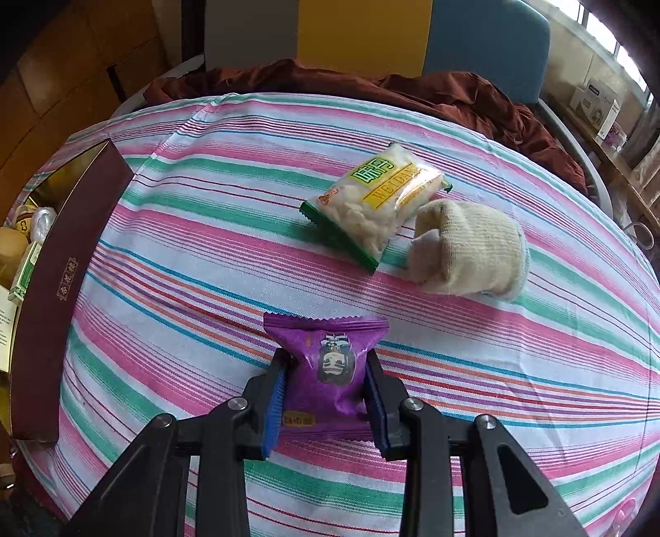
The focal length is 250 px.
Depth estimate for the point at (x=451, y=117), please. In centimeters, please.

About 23.5 centimeters

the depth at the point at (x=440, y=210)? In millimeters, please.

About 114 millimeters

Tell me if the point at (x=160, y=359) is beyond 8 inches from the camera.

No

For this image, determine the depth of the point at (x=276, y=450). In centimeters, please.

About 10.3 centimeters

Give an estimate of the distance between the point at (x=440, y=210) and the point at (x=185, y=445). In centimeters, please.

About 14.7 centimeters

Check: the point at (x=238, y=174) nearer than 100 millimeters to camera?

No

